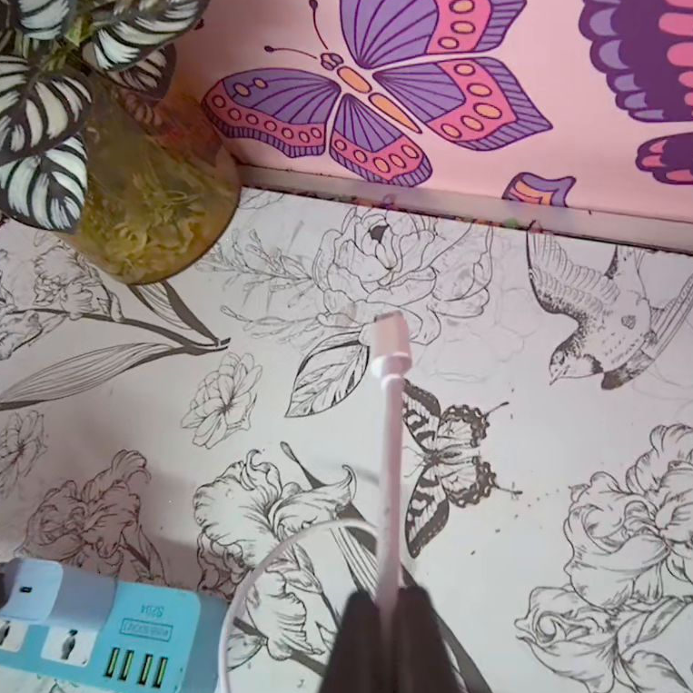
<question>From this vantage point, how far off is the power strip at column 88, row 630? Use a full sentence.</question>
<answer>From where the picture was taken, the power strip at column 88, row 630 is about 33.7 centimetres away.</answer>
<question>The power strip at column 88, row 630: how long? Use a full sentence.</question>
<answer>The longest side of the power strip at column 88, row 630 is approximately 10.9 centimetres.</answer>
